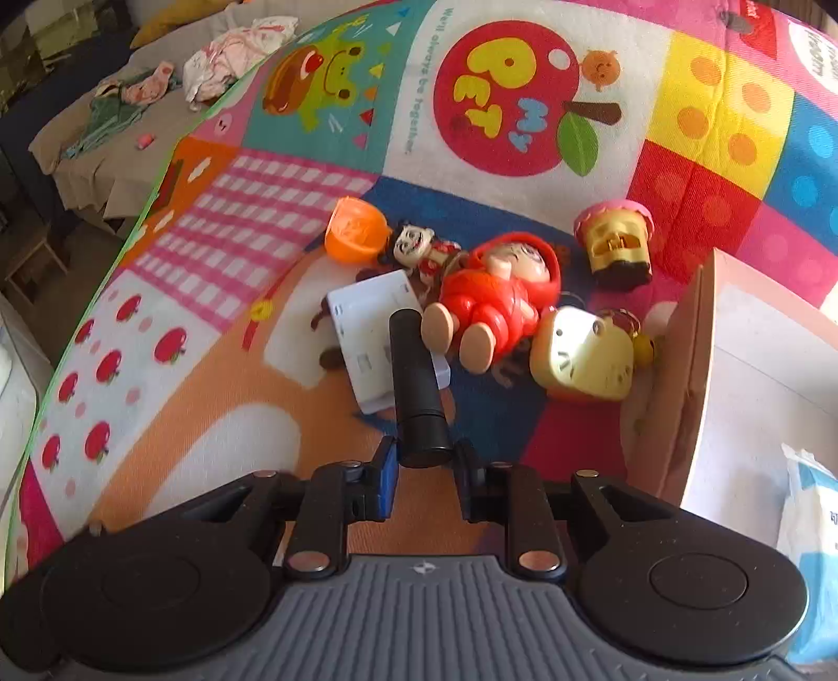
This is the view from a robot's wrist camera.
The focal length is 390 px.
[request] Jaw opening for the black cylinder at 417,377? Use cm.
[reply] Roughly 1.8cm.
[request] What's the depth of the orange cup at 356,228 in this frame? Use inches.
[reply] Roughly 9.7in.
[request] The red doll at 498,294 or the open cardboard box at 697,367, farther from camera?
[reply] The red doll.
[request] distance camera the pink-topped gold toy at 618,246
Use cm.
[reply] Roughly 21.0cm.
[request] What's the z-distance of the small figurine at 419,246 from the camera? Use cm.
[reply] Roughly 22.6cm.
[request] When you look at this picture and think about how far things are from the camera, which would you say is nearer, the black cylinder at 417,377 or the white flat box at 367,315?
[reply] The black cylinder.
